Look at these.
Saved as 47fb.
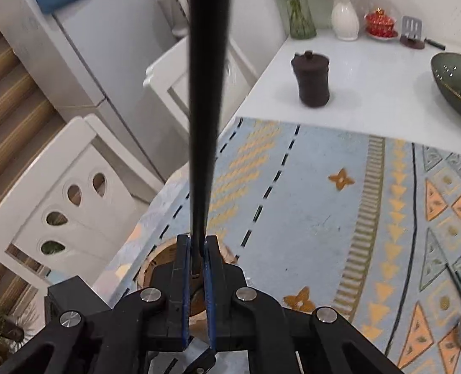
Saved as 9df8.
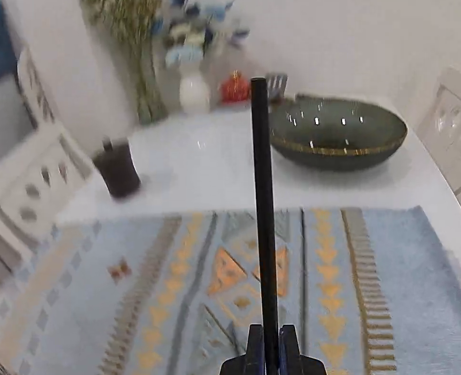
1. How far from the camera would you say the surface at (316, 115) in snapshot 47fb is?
505 mm.
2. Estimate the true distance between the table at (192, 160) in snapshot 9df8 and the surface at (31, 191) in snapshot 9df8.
424 mm.
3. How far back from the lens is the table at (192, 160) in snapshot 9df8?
647 mm.
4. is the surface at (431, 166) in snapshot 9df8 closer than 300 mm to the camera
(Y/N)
N.
